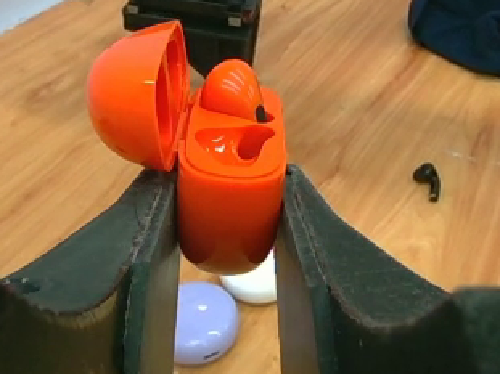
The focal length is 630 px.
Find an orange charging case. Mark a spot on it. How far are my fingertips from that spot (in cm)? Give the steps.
Where the fingertips would meet: at (228, 172), depth ~ 14.9 cm
Orange charging case: at (227, 153), depth ~ 11.9 cm
Ahead = object depth - fingertip depth = 11.9 - 14.9 = -3.0 cm
Right of the fingertips ~ 0.0 cm
Down from the fingertips ~ -0.7 cm
Distance = sqrt(ahead**2 + right**2 + down**2) = sqrt((-3.0)**2 + 0.0**2 + (-0.7)**2) = 3.1 cm
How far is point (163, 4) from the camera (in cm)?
47.9
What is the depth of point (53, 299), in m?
0.068
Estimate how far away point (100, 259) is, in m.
0.086
